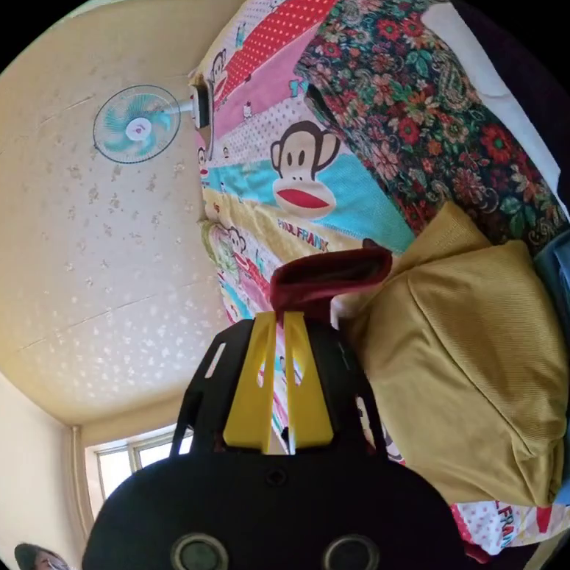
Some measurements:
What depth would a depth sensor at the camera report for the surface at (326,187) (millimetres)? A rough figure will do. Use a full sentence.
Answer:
The surface at (326,187) appears at a camera distance of 256 millimetres.
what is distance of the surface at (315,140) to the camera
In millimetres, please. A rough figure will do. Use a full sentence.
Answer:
As far as I can tell, the surface at (315,140) is 241 millimetres from the camera.
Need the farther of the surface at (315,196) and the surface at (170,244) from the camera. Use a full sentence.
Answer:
Given the surface at (315,196) and the surface at (170,244), the farther one from the lens is the surface at (170,244).
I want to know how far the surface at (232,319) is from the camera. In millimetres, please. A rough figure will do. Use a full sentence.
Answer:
The surface at (232,319) appears at a camera distance of 1354 millimetres.
